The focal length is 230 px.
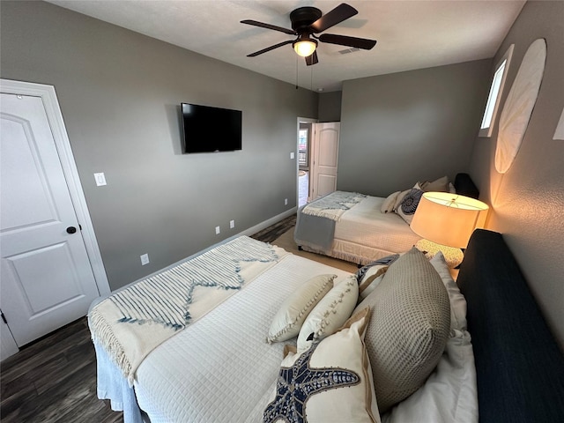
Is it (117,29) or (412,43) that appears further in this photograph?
(412,43)

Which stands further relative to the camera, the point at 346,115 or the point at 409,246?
the point at 346,115

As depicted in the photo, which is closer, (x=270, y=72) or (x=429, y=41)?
(x=429, y=41)

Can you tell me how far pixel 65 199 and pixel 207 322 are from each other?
5.57ft

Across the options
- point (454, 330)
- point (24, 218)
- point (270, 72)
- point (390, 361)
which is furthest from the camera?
point (270, 72)

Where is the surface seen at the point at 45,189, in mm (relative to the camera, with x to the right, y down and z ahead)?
(-1877, -171, 1799)

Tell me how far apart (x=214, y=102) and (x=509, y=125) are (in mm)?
2894

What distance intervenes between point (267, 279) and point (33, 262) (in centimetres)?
190

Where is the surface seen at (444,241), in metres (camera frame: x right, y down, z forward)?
(1.05, 0.19, 1.46)

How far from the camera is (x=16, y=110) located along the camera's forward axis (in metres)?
1.61

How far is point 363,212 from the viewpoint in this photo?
302 cm

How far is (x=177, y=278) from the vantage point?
5.31 feet

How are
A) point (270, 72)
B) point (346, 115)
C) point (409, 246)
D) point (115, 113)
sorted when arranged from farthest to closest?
point (346, 115)
point (270, 72)
point (409, 246)
point (115, 113)

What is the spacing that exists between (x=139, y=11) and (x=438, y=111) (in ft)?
12.5

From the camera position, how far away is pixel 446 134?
134 inches

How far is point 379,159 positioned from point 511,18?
7.37 ft

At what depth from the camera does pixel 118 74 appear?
2.07 metres

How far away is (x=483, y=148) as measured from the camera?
2.45 m

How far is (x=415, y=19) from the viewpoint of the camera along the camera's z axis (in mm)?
1892

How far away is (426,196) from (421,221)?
37 cm

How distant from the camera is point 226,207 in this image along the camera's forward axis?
3.42 metres

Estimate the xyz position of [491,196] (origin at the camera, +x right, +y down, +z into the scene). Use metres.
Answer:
(1.57, -0.12, 1.70)

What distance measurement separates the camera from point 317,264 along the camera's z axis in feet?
6.07
